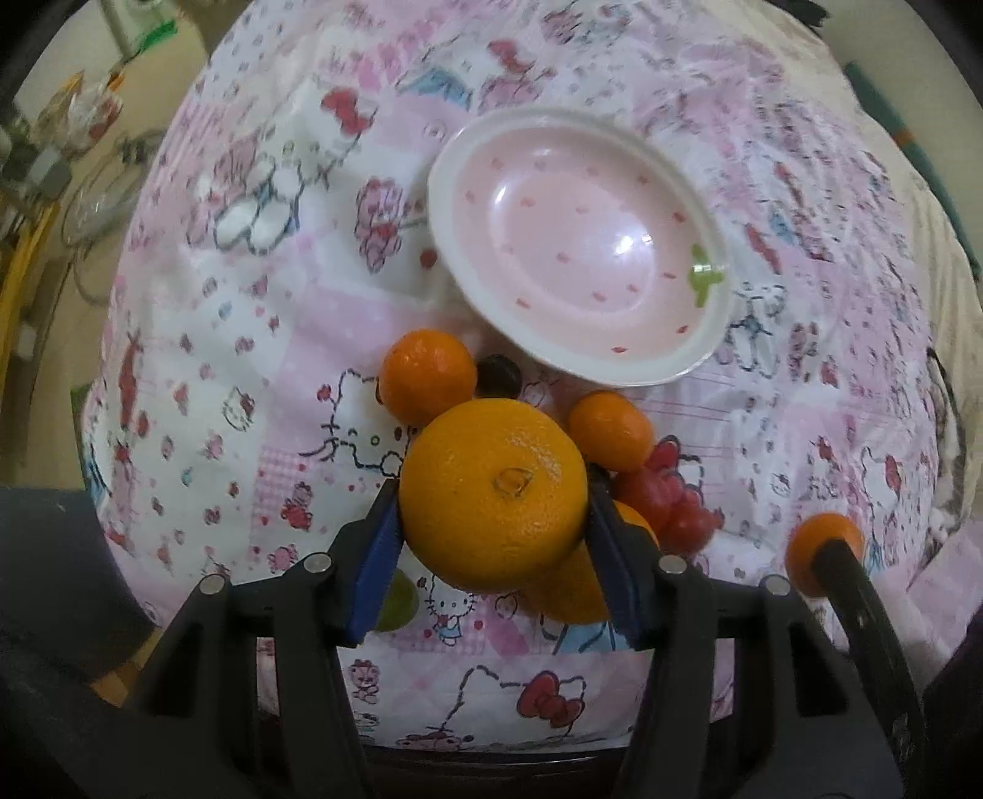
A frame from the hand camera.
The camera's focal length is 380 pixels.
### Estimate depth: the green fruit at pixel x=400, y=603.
about 13.8 centimetres

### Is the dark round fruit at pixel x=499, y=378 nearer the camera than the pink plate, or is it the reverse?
the dark round fruit

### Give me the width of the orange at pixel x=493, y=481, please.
about 5.6 centimetres

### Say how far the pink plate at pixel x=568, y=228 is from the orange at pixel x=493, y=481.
about 18.1 centimetres

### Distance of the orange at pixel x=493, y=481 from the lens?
about 9.6 centimetres

